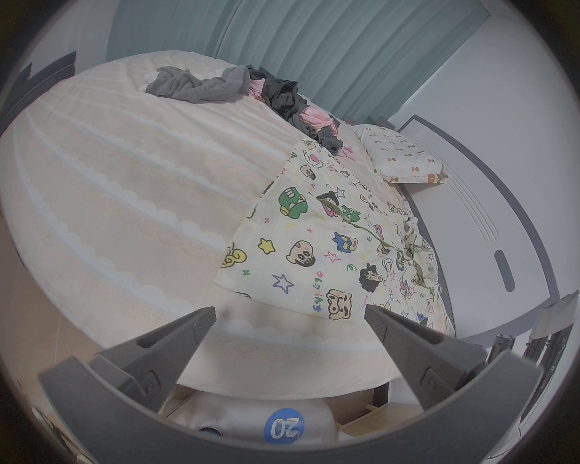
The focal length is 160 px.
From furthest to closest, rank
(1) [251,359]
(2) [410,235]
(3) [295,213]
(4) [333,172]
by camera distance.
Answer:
(2) [410,235]
(4) [333,172]
(3) [295,213]
(1) [251,359]

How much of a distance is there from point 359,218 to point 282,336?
260mm

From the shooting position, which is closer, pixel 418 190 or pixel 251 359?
pixel 251 359

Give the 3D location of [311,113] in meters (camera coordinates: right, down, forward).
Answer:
(0.070, -0.364, 0.410)

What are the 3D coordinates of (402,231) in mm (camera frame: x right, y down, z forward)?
(367, 0, 438)

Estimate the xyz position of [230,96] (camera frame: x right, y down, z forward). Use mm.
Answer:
(-169, -389, 346)

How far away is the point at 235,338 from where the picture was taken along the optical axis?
12.4 centimetres

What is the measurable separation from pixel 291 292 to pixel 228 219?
4.49 inches

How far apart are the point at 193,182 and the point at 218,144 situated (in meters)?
0.10

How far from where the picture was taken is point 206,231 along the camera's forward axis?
16.2 cm

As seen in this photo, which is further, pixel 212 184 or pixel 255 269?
pixel 212 184

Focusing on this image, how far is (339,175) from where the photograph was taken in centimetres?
36.4

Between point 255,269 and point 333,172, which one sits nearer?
point 255,269

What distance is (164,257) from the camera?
127 millimetres

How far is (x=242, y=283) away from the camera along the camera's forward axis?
0.15m

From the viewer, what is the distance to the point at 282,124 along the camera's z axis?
415 mm

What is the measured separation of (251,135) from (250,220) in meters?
0.22

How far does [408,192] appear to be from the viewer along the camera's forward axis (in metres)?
0.76

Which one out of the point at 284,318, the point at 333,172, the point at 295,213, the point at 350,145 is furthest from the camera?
the point at 350,145

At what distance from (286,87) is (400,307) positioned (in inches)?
27.10

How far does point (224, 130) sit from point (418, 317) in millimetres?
577

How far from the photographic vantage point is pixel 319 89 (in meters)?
1.06

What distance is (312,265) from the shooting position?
0.676ft
